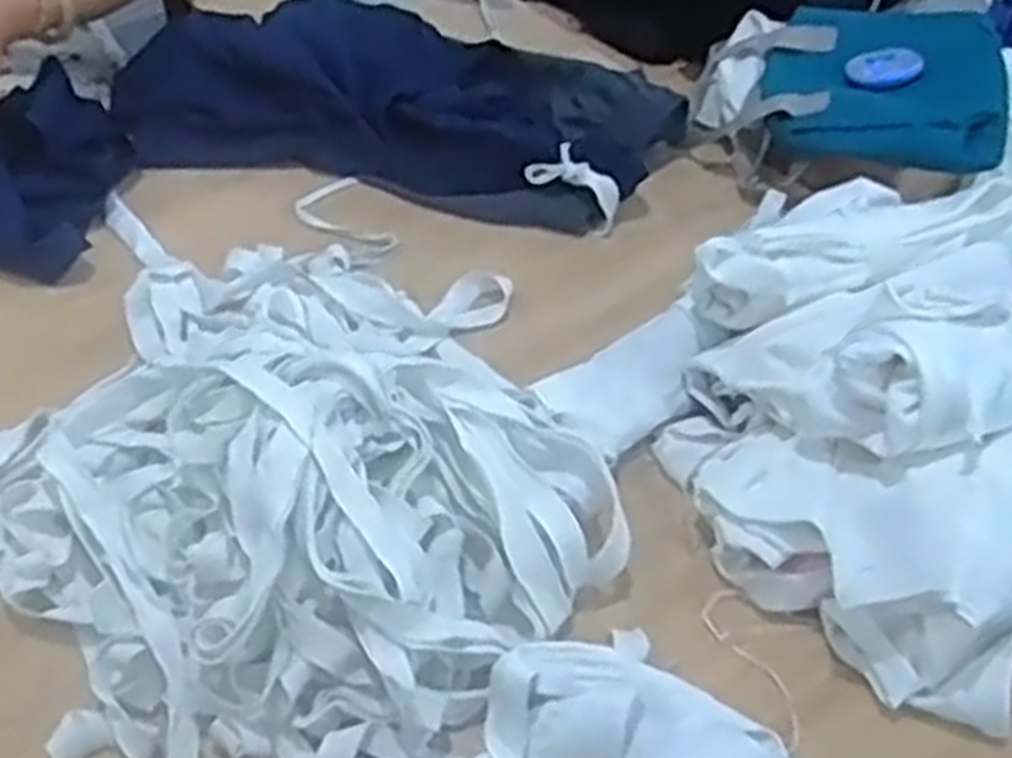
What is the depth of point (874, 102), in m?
0.94
